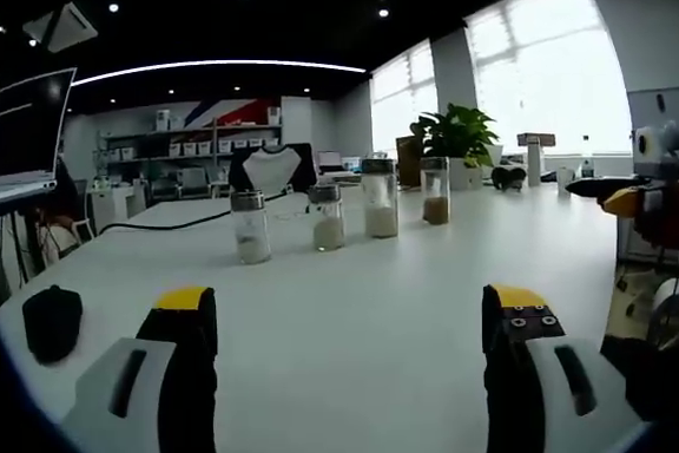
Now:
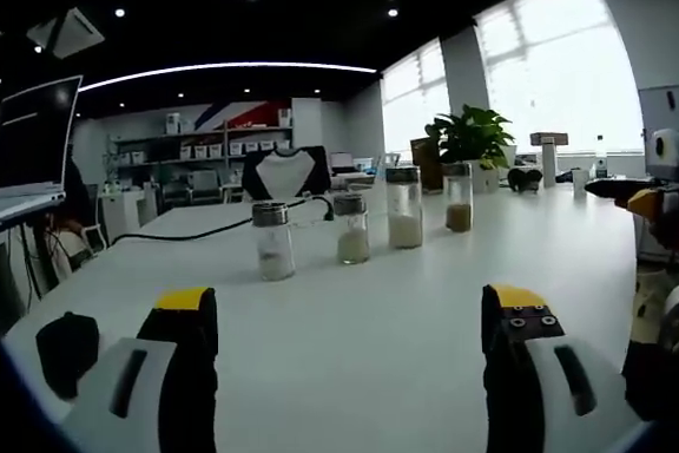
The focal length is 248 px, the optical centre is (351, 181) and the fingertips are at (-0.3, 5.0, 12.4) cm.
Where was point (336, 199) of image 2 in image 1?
[313, 189]
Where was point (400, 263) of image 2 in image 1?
[374, 252]
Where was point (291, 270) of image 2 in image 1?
[267, 254]
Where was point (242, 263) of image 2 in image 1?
[222, 249]
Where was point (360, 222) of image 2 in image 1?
[334, 210]
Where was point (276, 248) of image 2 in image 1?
[253, 232]
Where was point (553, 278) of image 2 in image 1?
[539, 275]
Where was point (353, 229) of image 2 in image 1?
[328, 217]
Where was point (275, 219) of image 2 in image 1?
[251, 204]
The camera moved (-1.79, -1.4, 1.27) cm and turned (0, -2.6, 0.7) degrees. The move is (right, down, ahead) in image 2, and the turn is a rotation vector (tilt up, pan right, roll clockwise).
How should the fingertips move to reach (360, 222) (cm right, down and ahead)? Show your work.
Match in image 1: (334, 210)
Lens distortion: small
With the camera's turn undone = (334, 210) rotated by (0, 2.6, -0.7) degrees = (346, 210)
Shift in x = 346 − 360 = -14 px
Pixels from centre = 346 − 351 = -5 px
Depth = (focal length × move right − pixels from centre × move ahead) ÷ shift = (248 × (-1.79) − (-5) × 1.27) ÷ (-14) = (-443.92 − (-6.35)) ÷ (-14) = -437.57 ÷ (-14) = 31.3 cm
Right of the camera = (x − centre x) × depth ÷ focal length = (360 − 351) × 31.3 ÷ 248 = 1.1 cm
Down from the camera = (y − centre y) × depth ÷ focal length = (222 − 181) × 31.3 ÷ 248 = 5.2 cm
Offset = (right, down, depth) − fingertips = (1.1, 5.2, 31.3) − (-0.3, 5.0, 12.4) = (1.4, 0.2, 18.9) cm
Would closing now pinch that exact spot? no
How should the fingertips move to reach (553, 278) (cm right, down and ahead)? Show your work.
Match in image 1: (539, 275)
Lens distortion: too large to triangulate
Depth ≈ 18.7 cm
Right of the camera ≈ 22.1 cm
Down from the camera ≈ 10.6 cm
Offset = (right, down, depth) − fingertips = (22.1, 10.6, 18.7) − (-0.3, 5.0, 12.4) = (22.4, 5.6, 6.3) cm
Would closing now pinch that exact spot? no
